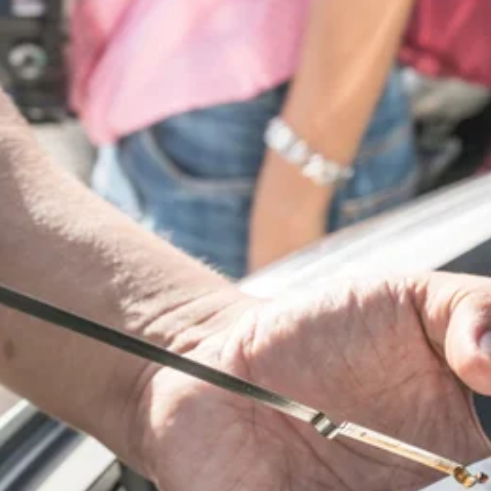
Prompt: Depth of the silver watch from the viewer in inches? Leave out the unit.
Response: 53.0

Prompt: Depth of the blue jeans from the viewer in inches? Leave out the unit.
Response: 54.7

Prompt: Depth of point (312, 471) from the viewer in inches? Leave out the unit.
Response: 35.5

